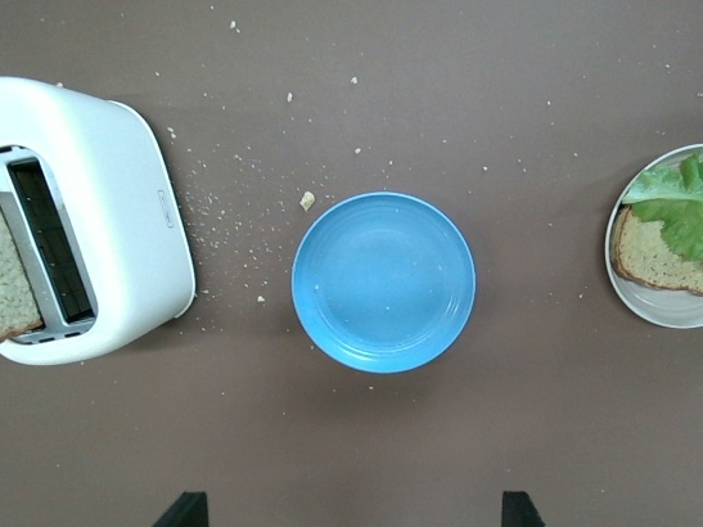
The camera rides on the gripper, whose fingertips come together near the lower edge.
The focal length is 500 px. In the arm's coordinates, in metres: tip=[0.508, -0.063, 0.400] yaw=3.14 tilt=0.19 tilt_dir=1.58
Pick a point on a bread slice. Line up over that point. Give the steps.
Bread slice: pixel (5, 311)
Going straight down, the gripper lands at: (377, 272)
Gap right in the image ~ -0.276 m
Gap up in the image ~ 0.013 m (as if seen from straight overhead; perspective puts the point's pixel below the landing spot)
Image right, in the arm's axes = (cos(yaw), sin(yaw)) = (cos(3.14), sin(3.14)) = (-1.000, 0.002)
Image up, in the arm's axes = (-sin(yaw), cos(yaw)) = (-0.002, -1.000)
Move = gap right * image right + gap up * image up = -0.276 * (-1.000, 0.002) + 0.013 * (-0.002, -1.000) = (0.276, -0.014) m
Goal = tip + move = (0.508, -0.063) + (0.276, -0.014) = (0.784, -0.077) m
Length of the move = sqrt(0.276**2 + (-0.014)**2) = 0.276 m
Already lined up (within 0.02 m)? 0.276 >= 0.02, so no
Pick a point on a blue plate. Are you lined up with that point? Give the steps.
Blue plate: pixel (382, 266)
Going straight down, the gripper lands at: (377, 272)
Gap right in the image ~ 0.005 m
Gap up in the image ~ 0.006 m
Image right, in the arm's axes = (cos(yaw), sin(yaw)) = (cos(3.14), sin(3.14)) = (-1.000, 0.002)
Image up, in the arm's axes = (-sin(yaw), cos(yaw)) = (-0.002, -1.000)
Move = gap right * image right + gap up * image up = 0.005 * (-1.000, 0.002) + 0.006 * (-0.002, -1.000) = (-0.005, -0.006) m
Goal = tip + move = (0.508, -0.063) + (-0.005, -0.006) = (0.503, -0.069) m
Length of the move = sqrt((-0.005)**2 + (-0.006)**2) = 0.008 m
Lined up (within 0.02 m)? 0.008 < 0.02, so yes
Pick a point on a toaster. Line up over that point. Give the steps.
Toaster: pixel (71, 163)
Going straight down, the gripper lands at: (377, 272)
Gap right in the image ~ -0.225 m
Gap up in the image ~ 0.118 m
Image right, in the arm's axes = (cos(yaw), sin(yaw)) = (cos(3.14), sin(3.14)) = (-1.000, 0.002)
Image up, in the arm's axes = (-sin(yaw), cos(yaw)) = (-0.002, -1.000)
Move = gap right * image right + gap up * image up = -0.225 * (-1.000, 0.002) + 0.118 * (-0.002, -1.000) = (0.225, -0.118) m
Goal = tip + move = (0.508, -0.063) + (0.225, -0.118) = (0.733, -0.181) m
Length of the move = sqrt(0.225**2 + (-0.118)**2) = 0.254 m
Already lined up (within 0.02 m)? 0.254 >= 0.02, so no
